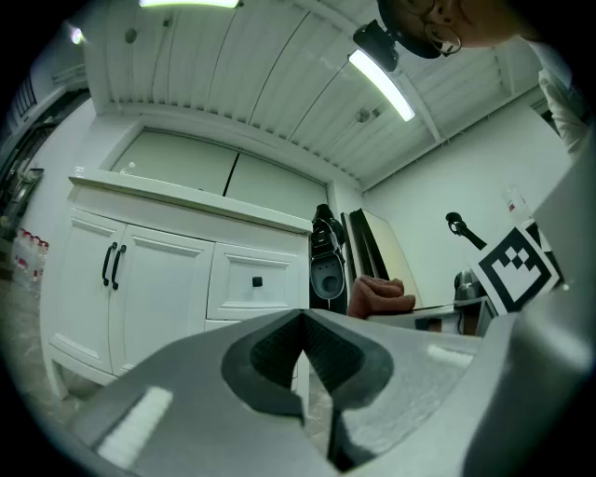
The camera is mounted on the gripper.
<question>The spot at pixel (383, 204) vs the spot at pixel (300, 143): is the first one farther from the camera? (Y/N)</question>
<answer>Y</answer>
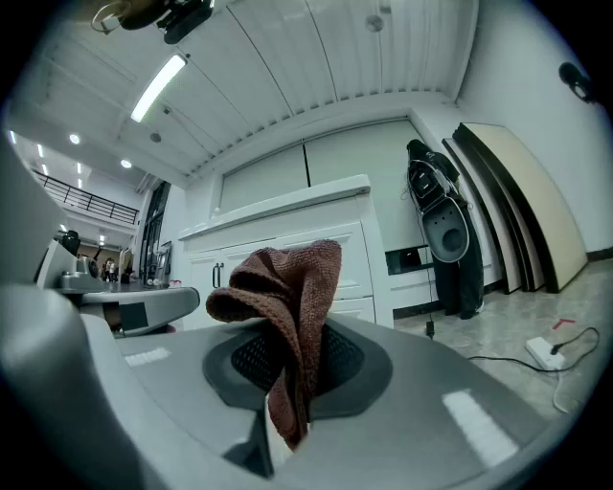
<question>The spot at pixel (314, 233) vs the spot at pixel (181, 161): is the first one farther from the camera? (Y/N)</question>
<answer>N</answer>
